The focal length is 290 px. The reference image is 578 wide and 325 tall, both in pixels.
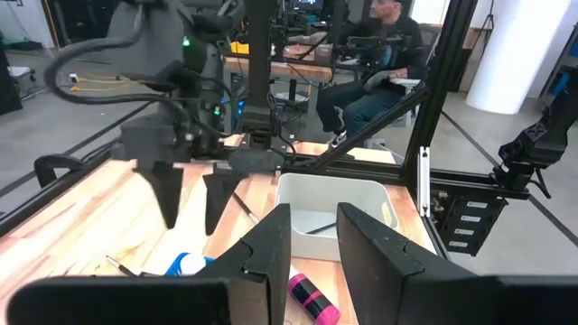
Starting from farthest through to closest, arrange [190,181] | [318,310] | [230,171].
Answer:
1. [190,181]
2. [318,310]
3. [230,171]

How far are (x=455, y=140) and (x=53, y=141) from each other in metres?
3.95

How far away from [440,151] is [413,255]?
10.530 feet

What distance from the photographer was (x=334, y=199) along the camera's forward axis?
57.6 centimetres

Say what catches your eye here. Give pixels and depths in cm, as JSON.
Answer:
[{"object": "table", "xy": [144, 226], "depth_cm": 51.8}, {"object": "black cap", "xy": [312, 302], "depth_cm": 37.8}]

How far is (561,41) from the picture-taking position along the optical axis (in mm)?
4064

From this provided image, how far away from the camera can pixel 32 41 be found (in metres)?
4.27

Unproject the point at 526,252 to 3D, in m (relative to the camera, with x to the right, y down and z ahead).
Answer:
(1.477, 0.547, 1.814)

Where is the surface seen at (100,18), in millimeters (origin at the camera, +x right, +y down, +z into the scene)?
(-2952, -2281, 4490)

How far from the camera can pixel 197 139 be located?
29.7cm

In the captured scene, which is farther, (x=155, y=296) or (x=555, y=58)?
(x=555, y=58)

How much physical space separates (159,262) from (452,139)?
3429 millimetres

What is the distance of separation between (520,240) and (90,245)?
2374 mm

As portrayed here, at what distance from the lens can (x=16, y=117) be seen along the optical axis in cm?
288.7

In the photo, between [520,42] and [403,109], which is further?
[520,42]

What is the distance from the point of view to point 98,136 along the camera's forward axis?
8.852 feet

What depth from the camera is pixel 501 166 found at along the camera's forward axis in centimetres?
71.3

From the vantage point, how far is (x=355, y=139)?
67.2cm
